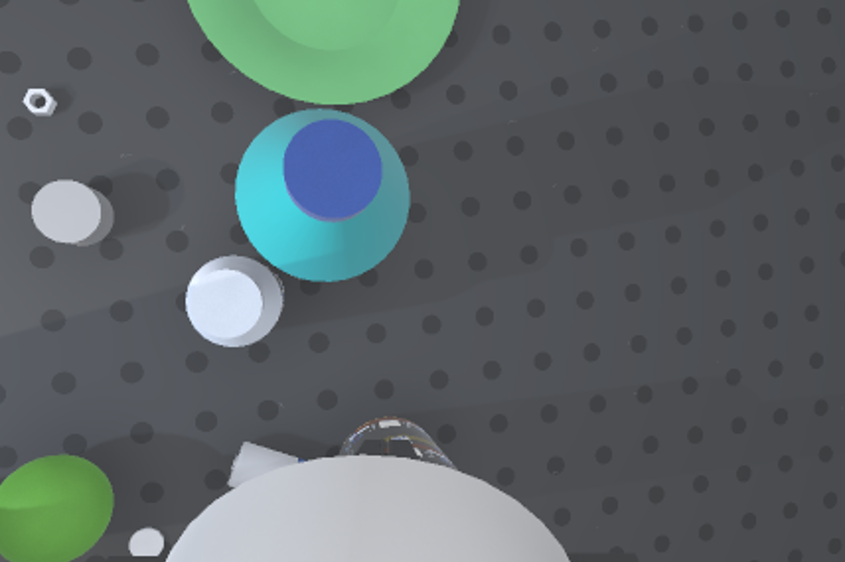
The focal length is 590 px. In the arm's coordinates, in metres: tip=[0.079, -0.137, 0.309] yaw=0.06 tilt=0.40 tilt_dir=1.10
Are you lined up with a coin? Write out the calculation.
Coin: pixel (147, 543)
Where the gripper would land: (337, 353)
Error right in the picture ≈ -0.113 m
Error up in the picture ≈ -0.108 m
Picture right, in the arm's axes = (cos(yaw), sin(yaw)) = (cos(0.06), sin(0.06)) = (0.998, 0.060)
Picture up, in the arm's axes = (-sin(yaw), cos(yaw)) = (-0.060, 0.998)
Move = error right × picture right + error up × picture up = -0.113 × (0.998, 0.060) + (-0.108) × (-0.060, 0.998) = (-0.106, -0.115) m
Goal = tip + move = (0.079, -0.137) + (-0.106, -0.115) = (-0.027, -0.252) m
Length of the move = √((-0.106)² + (-0.115)²) = 0.156 m
Lined up (within 0.02 m)? 0.156 ≥ 0.02, so no
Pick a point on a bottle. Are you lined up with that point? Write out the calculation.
Bottle: pixel (233, 300)
Where the gripper would land: (337, 353)
Error right in the picture ≈ -0.051 m
Error up in the picture ≈ 0.037 m
Picture right, in the arm's axes = (cos(yaw), sin(yaw)) = (cos(0.06), sin(0.06)) = (0.998, 0.060)
Picture up, in the arm's axes = (-sin(yaw), cos(yaw)) = (-0.060, 0.998)
Move = error right × picture right + error up × picture up = -0.051 × (0.998, 0.060) + 0.037 × (-0.060, 0.998) = (-0.053, 0.034) m
Goal = tip + move = (0.079, -0.137) + (-0.053, 0.034) = (0.026, -0.103) m
Length of the move = √((-0.053)² + 0.034²) = 0.063 m
Lined up (within 0.02 m)? 0.063 ≥ 0.02, so no
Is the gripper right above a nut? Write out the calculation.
Nut: pixel (34, 95)
Where the gripper would land: (337, 353)
Error right in the picture ≈ -0.164 m
Error up in the picture ≈ 0.150 m
Picture right, in the arm's axes = (cos(yaw), sin(yaw)) = (cos(0.06), sin(0.06)) = (0.998, 0.060)
Picture up, in the arm's axes = (-sin(yaw), cos(yaw)) = (-0.060, 0.998)
Move = error right × picture right + error up × picture up = -0.164 × (0.998, 0.060) + 0.150 × (-0.060, 0.998) = (-0.173, 0.140) m
Goal = tip + move = (0.079, -0.137) + (-0.173, 0.140) = (-0.094, 0.003) m
Length of the move = √((-0.173)² + 0.140²) = 0.223 m
Lined up (within 0.02 m)? 0.223 ≥ 0.02, so no
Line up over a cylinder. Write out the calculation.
Cylinder: pixel (72, 213)
Where the gripper would land: (337, 353)
Error right in the picture ≈ -0.141 m
Error up in the picture ≈ 0.083 m
Picture right, in the arm's axes = (cos(yaw), sin(yaw)) = (cos(0.06), sin(0.06)) = (0.998, 0.060)
Picture up, in the arm's axes = (-sin(yaw), cos(yaw)) = (-0.060, 0.998)
Move = error right × picture right + error up × picture up = -0.141 × (0.998, 0.060) + 0.083 × (-0.060, 0.998) = (-0.146, 0.074) m
Goal = tip + move = (0.079, -0.137) + (-0.146, 0.074) = (-0.067, -0.063) m
Length of the move = √((-0.146)² + 0.074²) = 0.164 m
Already lined up (within 0.02 m)? 0.164 ≥ 0.02, so no
